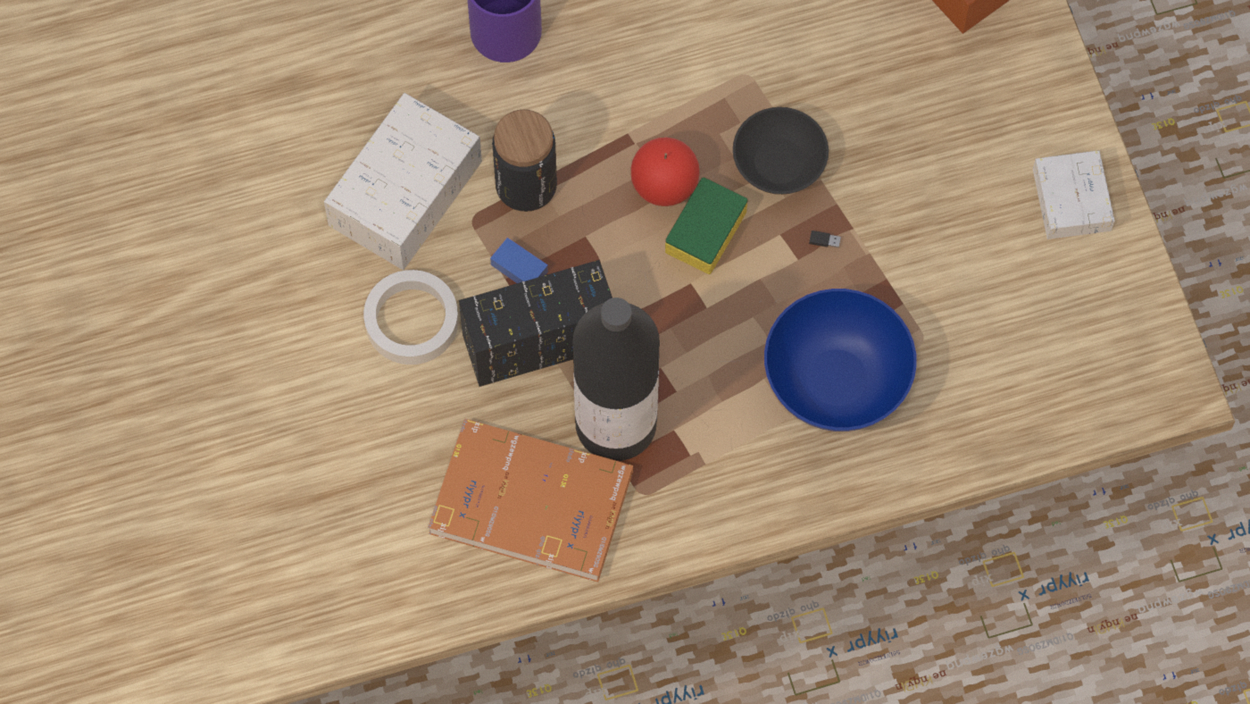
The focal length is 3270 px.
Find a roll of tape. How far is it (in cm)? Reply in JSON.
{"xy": [406, 283], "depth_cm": 356.7}
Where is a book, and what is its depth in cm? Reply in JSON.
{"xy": [530, 499], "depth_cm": 346.8}
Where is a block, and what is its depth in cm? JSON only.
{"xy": [517, 263], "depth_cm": 357.4}
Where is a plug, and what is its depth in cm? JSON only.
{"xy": [824, 239], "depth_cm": 359.9}
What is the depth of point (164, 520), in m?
3.48
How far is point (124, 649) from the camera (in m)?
3.43
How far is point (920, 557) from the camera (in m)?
4.37
